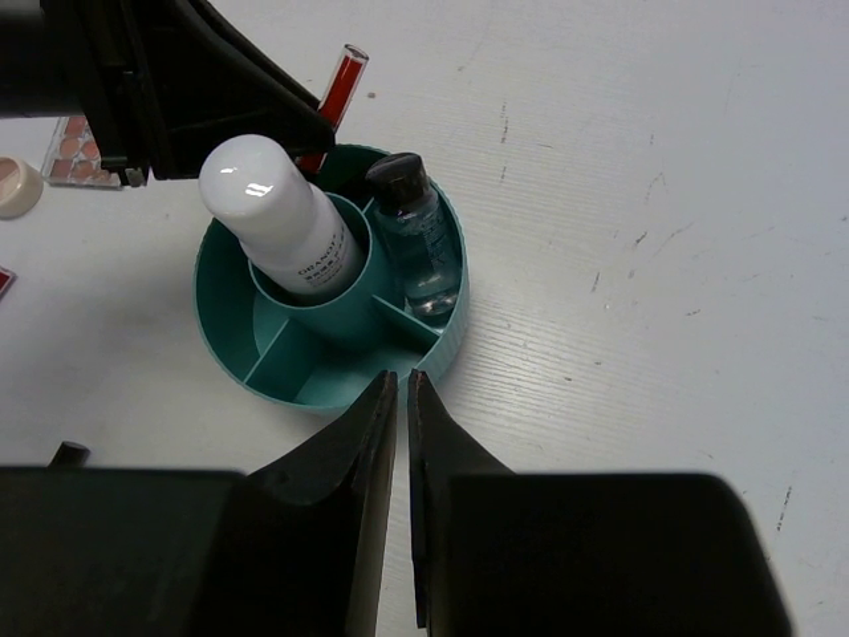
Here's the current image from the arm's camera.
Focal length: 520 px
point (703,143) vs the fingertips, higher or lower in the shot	Higher
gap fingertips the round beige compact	0.436 m
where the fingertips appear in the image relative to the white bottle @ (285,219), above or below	Below
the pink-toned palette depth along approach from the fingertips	0.302 m
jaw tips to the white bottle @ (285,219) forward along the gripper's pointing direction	0.074 m
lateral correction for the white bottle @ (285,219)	Left
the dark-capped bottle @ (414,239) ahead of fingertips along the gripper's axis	0.127 m
